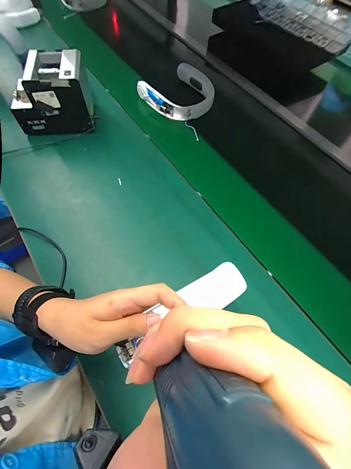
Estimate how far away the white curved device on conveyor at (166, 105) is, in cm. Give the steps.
Opposite edges: (150, 107), (211, 81)
Physical size ~ 20.1 cm
Size in the image = sqrt((211 - 150)**2 + (107 - 81)**2) = 66 px
Focal length ~ 240 px
Depth = focal length * physical size / size in the image = 240 * 20.1 / 66 = 73.1 cm
